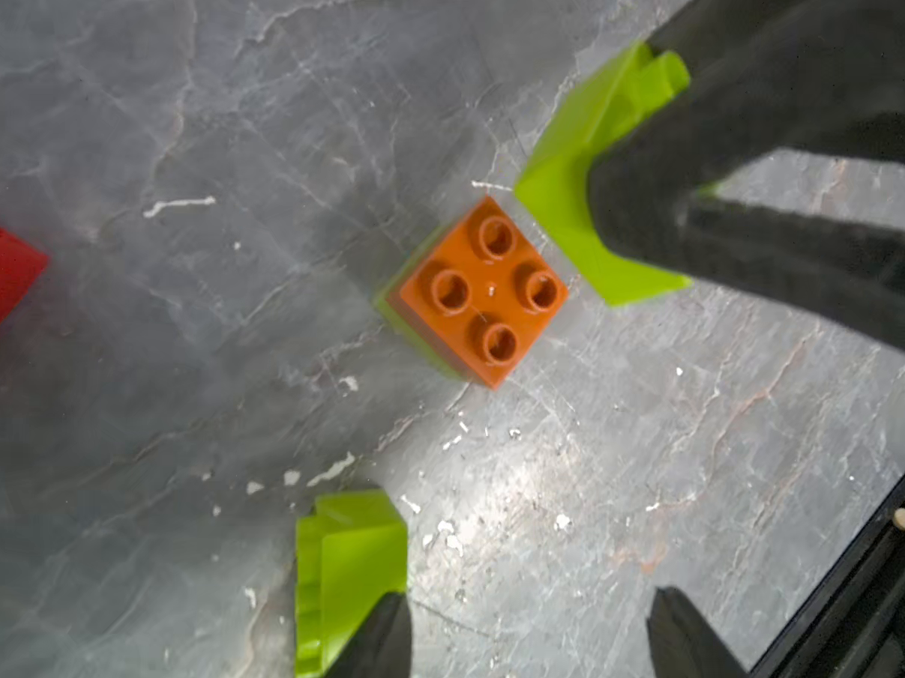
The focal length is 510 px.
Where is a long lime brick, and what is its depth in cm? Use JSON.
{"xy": [352, 559], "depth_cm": 11.4}
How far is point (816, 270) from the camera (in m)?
0.070
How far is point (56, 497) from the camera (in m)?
0.115
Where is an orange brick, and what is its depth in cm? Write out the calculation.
Location: (484, 289)
Endpoints: (429, 248), (533, 344)
Size in the image = √((533 - 429)² + (344 - 248)²) = 142 px
True size ≈ 3.2 cm
Depth = focal length · true size / size in the image = 510 · 3.2 / 142 = 11.5 cm
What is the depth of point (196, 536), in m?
0.127
